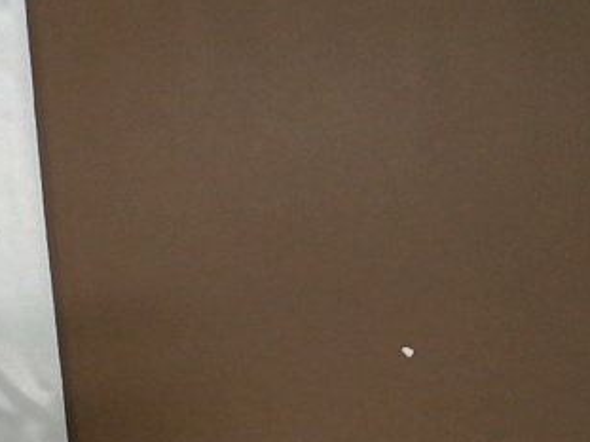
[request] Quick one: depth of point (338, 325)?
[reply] Its depth is about 25.2in.
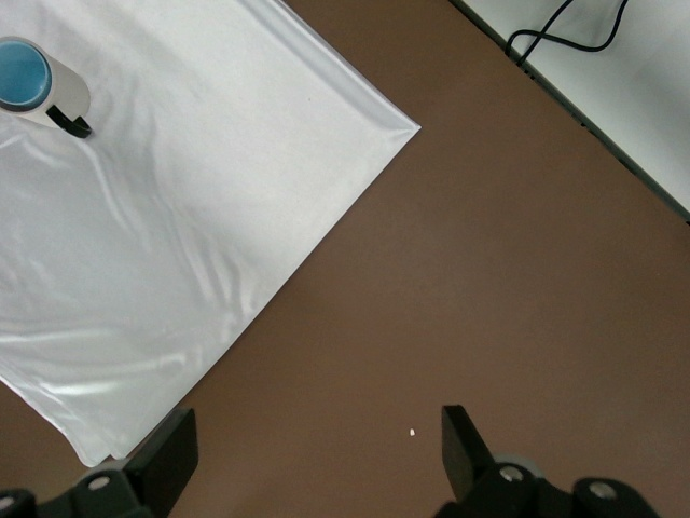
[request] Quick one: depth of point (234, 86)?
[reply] Its depth is about 23.9in.
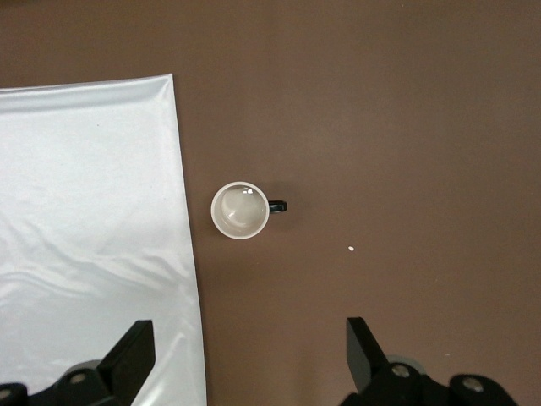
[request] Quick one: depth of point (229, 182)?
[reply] Its depth is about 24.3in.
